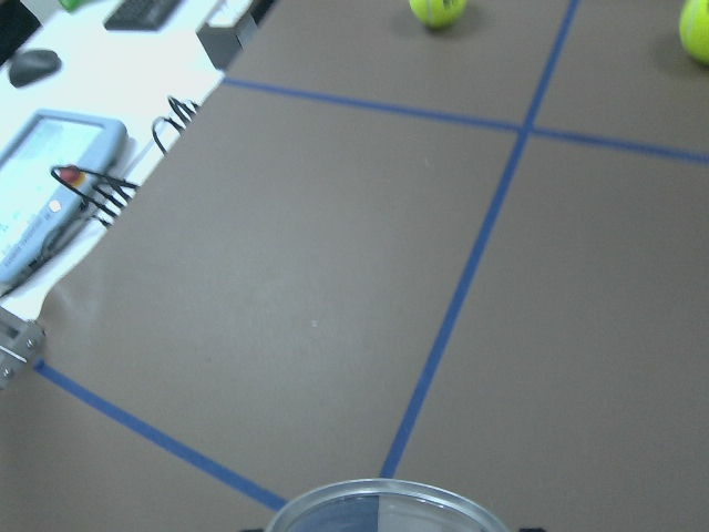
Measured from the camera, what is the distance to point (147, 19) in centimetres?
98.2

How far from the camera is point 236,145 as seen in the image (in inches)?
23.81

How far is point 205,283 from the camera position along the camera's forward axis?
50.7cm

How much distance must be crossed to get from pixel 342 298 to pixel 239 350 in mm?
102

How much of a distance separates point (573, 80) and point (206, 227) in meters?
0.415

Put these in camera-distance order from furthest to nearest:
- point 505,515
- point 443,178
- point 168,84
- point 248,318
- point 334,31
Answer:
point 168,84
point 334,31
point 443,178
point 248,318
point 505,515

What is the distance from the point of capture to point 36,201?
0.758 meters

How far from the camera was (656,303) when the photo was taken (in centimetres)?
39.5

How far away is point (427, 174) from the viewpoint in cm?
51.6

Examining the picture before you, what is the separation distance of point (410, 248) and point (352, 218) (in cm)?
7.0

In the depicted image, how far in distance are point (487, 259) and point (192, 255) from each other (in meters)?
0.295

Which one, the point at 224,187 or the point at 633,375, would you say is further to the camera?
the point at 224,187

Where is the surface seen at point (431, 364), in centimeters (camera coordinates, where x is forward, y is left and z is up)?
(41.1, -6.1, -7.7)

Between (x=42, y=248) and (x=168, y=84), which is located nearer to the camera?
(x=42, y=248)

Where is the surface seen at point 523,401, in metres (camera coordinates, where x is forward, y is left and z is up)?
(0.378, -0.124, -0.098)

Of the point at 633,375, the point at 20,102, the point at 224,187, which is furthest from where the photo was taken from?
the point at 20,102

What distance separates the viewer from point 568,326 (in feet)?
1.315

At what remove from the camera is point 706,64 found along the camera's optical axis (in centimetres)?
50.4

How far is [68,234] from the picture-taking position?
2.367 ft

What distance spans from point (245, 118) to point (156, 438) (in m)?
0.383

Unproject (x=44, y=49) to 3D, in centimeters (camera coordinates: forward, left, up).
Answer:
(101.2, 61.3, 43.3)

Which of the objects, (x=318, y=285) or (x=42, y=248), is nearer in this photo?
(x=318, y=285)

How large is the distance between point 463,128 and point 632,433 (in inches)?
12.97
